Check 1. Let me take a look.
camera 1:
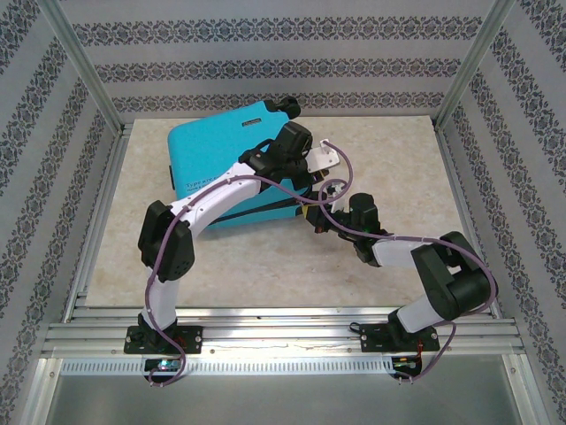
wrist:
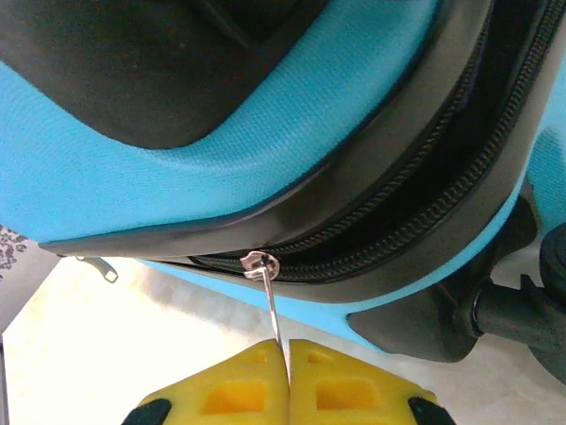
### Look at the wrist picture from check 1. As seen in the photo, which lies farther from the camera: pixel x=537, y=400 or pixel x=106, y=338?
pixel x=106, y=338

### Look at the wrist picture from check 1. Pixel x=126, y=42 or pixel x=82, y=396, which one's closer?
pixel x=126, y=42

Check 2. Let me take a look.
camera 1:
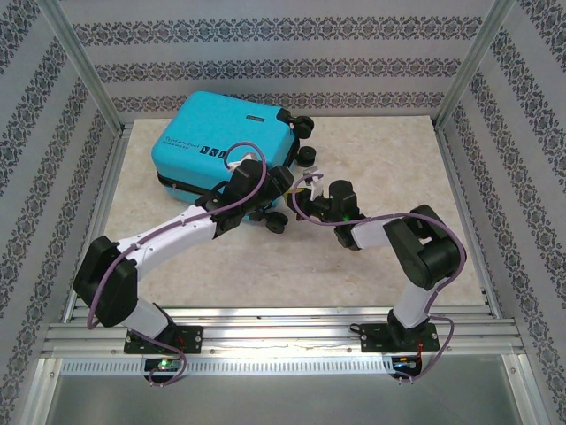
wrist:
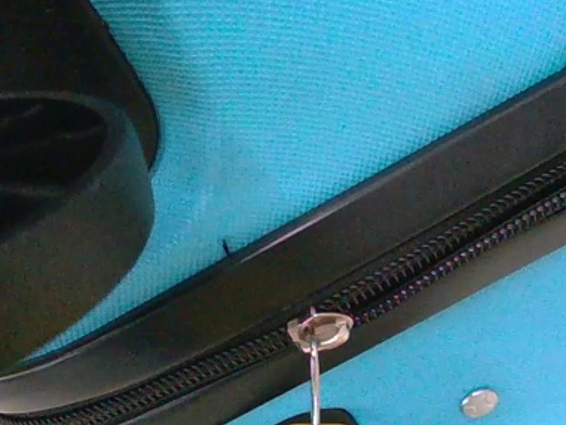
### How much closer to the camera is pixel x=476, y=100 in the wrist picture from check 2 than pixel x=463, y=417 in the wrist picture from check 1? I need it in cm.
5.3 centimeters

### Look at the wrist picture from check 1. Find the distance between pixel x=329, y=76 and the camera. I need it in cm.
about 5.8 centimeters

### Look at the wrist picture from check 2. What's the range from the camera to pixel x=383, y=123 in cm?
about 10.2 centimeters

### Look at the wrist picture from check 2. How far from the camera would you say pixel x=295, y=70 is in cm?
about 9.5 centimeters

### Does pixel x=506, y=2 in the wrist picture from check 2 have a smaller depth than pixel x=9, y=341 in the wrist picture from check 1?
yep

